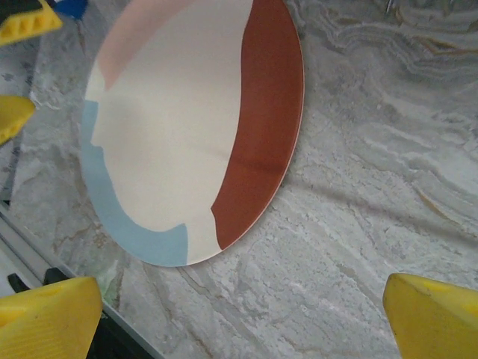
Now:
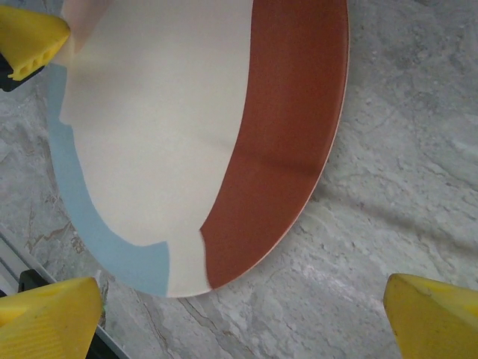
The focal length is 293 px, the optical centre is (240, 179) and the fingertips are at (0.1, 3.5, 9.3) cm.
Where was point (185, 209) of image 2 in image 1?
[194, 200]
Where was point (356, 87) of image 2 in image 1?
[306, 107]
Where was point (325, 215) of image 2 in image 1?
[288, 196]
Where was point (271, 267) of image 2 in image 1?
[252, 239]
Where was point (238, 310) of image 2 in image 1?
[228, 276]
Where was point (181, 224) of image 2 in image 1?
[190, 212]
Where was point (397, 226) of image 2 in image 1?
[334, 199]
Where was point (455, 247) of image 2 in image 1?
[370, 209]
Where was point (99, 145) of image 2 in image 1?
[124, 158]
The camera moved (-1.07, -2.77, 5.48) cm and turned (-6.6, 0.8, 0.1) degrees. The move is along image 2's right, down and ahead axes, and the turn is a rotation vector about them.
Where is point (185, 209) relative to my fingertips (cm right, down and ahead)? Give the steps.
In image 1: (194, 200)
Lens distortion: small
With the camera's turn undone = (194, 200) rotated by (6.6, -0.8, -0.1) degrees = (190, 166)
Shift in y = 166 − 209 = -43 px
Pixels from centre = 166 − 179 = -13 px
Depth = (focal length × move down − pixels from centre × move ahead) ÷ shift = (293 × (-2.77) − (-13) × 5.48) ÷ (-43) = (-811.61 − (-71.24)) ÷ (-43) = -740.37 ÷ (-43) = 17.2 cm
Right of the camera = (x − centre x) × depth ÷ focal length = (185 − 240) × 17.2 ÷ 293 = -3.2 cm
Down from the camera = (y − centre y) × depth ÷ focal length = (209 − 179) × 17.2 ÷ 293 = 1.8 cm
Offset = (right, down, depth) − fingertips = (-3.2, 1.8, 17.2) − (0.1, 3.5, 9.3) = (-3.3, -1.7, 7.9) cm
Is that point where the fingertips would close? no
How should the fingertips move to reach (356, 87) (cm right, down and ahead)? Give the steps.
In image 1: (306, 107)
Lens distortion: small
With the camera's turn undone = (306, 107) rotated by (6.6, -0.8, -0.1) degrees = (304, 70)
Shift in x = 304 − 356 = -52 px
Pixels from centre = 304 − 240 = 64 px
Depth = (focal length × move right − pixels from centre × move ahead) ÷ shift = (293 × (-1.07) − 64 × 5.48) ÷ (-52) = (-313.51 − 350.72) ÷ (-52) = -664.23 ÷ (-52) = 12.8 cm
Right of the camera = (x − centre x) × depth ÷ focal length = (356 − 240) × 12.8 ÷ 293 = 5.1 cm
Down from the camera = (y − centre y) × depth ÷ focal length = (87 − 179) × 12.8 ÷ 293 = -4.0 cm
Offset = (right, down, depth) − fingertips = (5.1, -4.0, 12.8) − (0.1, 3.5, 9.3) = (5.0, -7.5, 3.5) cm
Is that point where the fingertips would close? no
